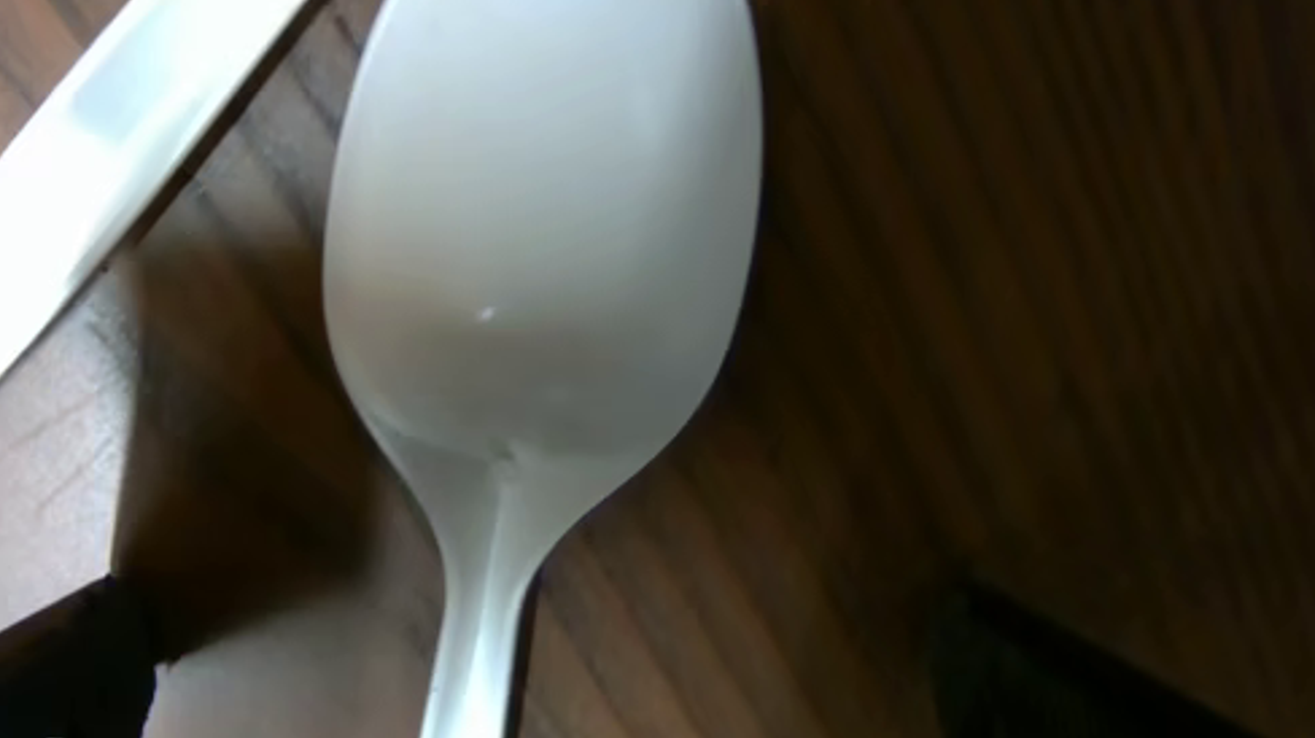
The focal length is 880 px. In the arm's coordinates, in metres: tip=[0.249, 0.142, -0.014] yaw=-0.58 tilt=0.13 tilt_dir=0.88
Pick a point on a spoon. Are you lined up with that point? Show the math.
Spoon: pixel (545, 195)
Going straight down, the gripper lands at: (524, 622)
Offset right in the picture ≈ 0.001 m
Offset up in the picture ≈ 0.047 m
Picture right, in the arm's axes = (cos(yaw), sin(yaw)) = (cos(-0.58), sin(-0.58)) = (0.836, -0.548)
Picture up, in the arm's axes = (-sin(yaw), cos(yaw)) = (0.548, 0.836)
Move = offset right × picture right + offset up × picture up = 0.001 × (0.836, -0.548) + 0.047 × (0.548, 0.836) = (0.027, 0.039) m
Goal = tip + move = (0.249, 0.142) + (0.027, 0.039) = (0.276, 0.181) m
Distance to move = √(0.027² + 0.039²) = 0.047 m
Lined up (within 0.02 m)? 0.047 ≥ 0.02, so no
